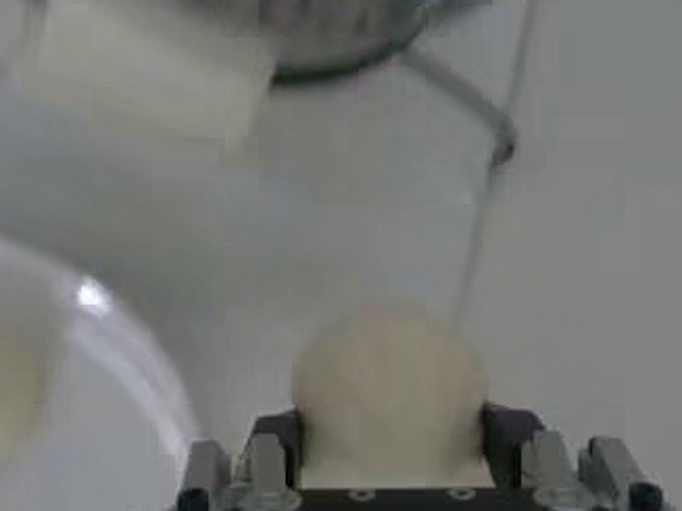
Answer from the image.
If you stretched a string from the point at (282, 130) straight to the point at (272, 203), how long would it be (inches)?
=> approx. 2.1 in
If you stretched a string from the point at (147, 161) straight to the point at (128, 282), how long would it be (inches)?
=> approx. 3.1 in
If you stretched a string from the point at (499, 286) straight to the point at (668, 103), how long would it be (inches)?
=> approx. 8.9 in
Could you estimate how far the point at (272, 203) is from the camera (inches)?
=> approx. 19.0 in
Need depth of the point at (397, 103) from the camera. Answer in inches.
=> approx. 21.1 in
